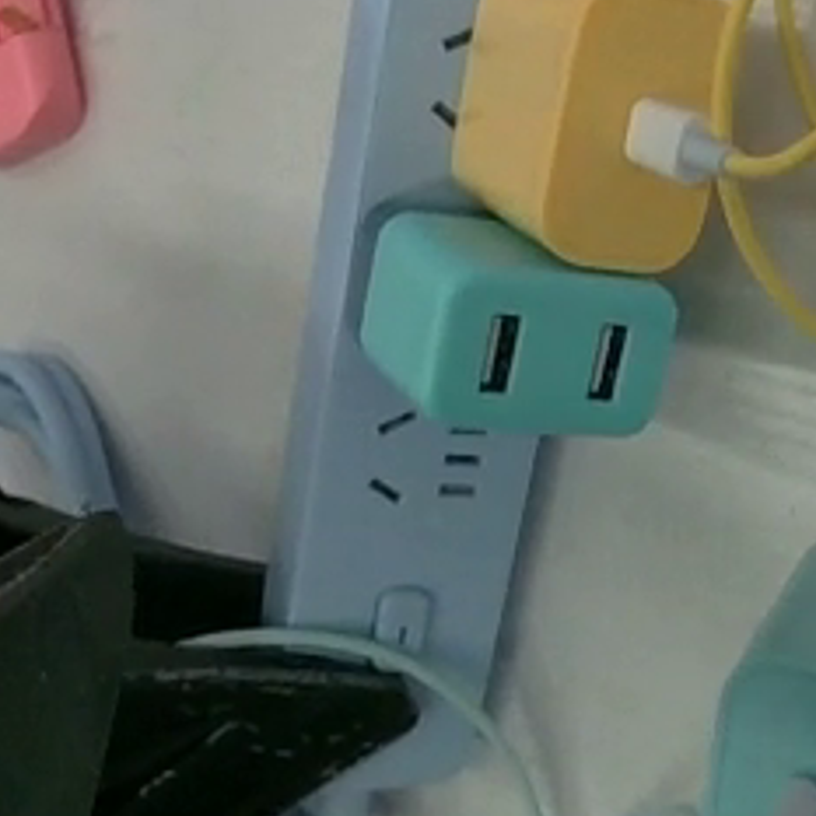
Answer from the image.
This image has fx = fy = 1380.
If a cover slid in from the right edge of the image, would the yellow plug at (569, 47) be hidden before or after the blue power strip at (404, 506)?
before
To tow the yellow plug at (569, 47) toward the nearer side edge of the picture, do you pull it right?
yes
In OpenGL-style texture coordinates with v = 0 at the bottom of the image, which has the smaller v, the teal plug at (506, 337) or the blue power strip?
the blue power strip
